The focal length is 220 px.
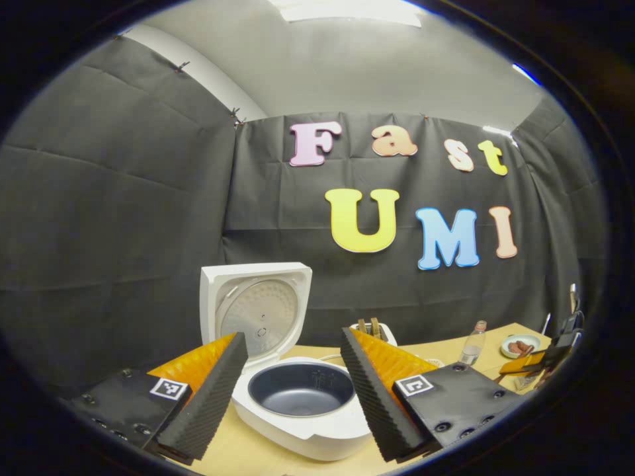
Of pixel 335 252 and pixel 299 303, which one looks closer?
pixel 299 303

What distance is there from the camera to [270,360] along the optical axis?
1.392ft

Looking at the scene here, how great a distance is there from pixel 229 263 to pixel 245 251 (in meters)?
0.113

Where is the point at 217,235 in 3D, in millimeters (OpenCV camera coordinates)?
(-500, -15, 980)

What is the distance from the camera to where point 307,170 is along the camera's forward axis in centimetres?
106.2

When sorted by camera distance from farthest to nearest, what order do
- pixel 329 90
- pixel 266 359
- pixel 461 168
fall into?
pixel 329 90
pixel 461 168
pixel 266 359

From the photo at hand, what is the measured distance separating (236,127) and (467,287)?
172.1 cm

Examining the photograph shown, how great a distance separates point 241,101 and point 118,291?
9.095ft

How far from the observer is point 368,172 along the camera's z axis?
1006 millimetres

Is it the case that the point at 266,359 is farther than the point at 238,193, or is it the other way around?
the point at 238,193

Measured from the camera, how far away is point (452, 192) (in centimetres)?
90.3

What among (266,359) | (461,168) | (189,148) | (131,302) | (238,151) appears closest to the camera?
(266,359)

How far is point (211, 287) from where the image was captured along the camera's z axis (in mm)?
282

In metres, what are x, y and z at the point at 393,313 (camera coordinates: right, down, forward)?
(0.359, 0.388, 0.870)

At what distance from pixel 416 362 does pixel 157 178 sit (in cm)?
92.8

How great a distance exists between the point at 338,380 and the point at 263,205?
92.7 centimetres

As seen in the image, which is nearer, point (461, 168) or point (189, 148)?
point (189, 148)

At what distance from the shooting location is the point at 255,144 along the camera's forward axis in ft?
3.731

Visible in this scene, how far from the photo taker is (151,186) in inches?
23.61

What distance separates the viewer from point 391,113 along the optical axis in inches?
41.36

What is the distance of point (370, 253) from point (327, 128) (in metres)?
0.846

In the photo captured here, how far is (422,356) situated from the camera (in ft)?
2.043

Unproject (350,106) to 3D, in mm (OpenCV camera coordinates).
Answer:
(503, -2009, 2310)
